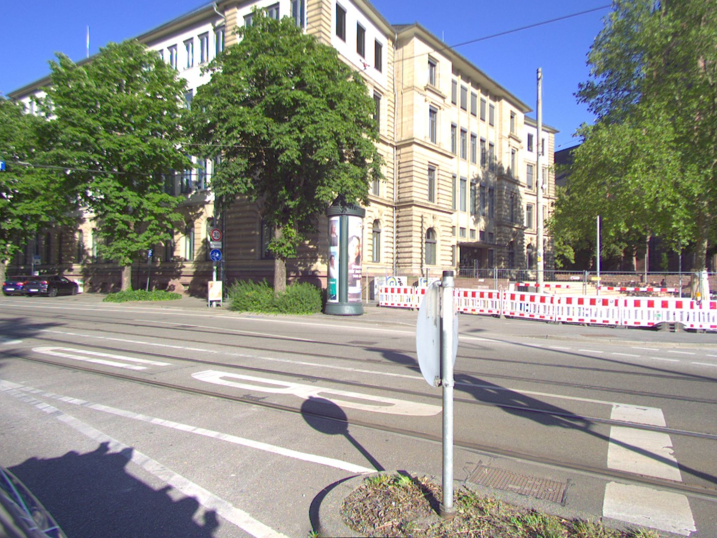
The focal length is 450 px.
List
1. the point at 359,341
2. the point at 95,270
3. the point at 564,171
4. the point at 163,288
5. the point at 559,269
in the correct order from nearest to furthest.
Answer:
the point at 359,341 → the point at 564,171 → the point at 163,288 → the point at 95,270 → the point at 559,269

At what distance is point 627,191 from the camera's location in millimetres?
27587

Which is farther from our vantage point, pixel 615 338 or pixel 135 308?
pixel 135 308

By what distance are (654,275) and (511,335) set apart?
6451cm

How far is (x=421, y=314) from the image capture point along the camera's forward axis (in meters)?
19.8

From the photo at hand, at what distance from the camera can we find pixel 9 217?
33.4 metres

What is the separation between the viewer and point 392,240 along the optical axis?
33362 mm

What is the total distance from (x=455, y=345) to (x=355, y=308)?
821cm

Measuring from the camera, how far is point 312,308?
18.7m

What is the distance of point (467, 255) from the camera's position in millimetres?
45758

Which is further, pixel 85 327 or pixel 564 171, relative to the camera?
pixel 564 171

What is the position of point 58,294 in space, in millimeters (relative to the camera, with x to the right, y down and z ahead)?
(-21980, 1836, 33406)

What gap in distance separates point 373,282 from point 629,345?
1709 cm

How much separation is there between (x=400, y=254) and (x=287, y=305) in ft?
52.4

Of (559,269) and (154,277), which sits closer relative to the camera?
(154,277)

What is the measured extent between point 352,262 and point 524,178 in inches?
1531

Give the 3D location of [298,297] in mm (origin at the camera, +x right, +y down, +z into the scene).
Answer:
(-2466, 1155, 18631)

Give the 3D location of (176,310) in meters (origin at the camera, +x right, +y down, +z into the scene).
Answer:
(-8.85, 1.97, 22.01)

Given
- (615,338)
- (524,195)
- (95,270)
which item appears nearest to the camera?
(615,338)

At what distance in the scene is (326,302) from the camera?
2012 cm

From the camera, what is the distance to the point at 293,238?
19161 millimetres

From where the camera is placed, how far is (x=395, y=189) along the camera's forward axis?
110 feet

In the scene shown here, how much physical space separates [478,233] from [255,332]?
104 feet
